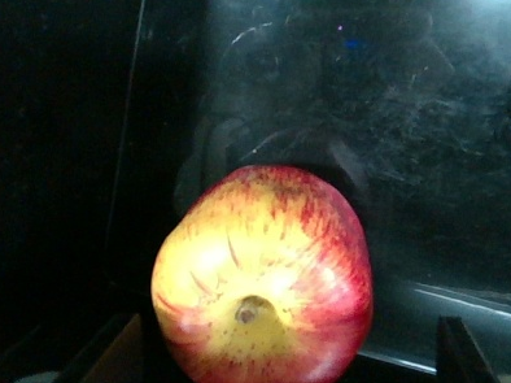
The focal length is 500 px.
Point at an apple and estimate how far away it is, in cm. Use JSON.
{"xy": [262, 297], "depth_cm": 14.2}
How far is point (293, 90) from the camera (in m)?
0.192
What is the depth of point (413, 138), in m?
0.191
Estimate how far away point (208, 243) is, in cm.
14.0
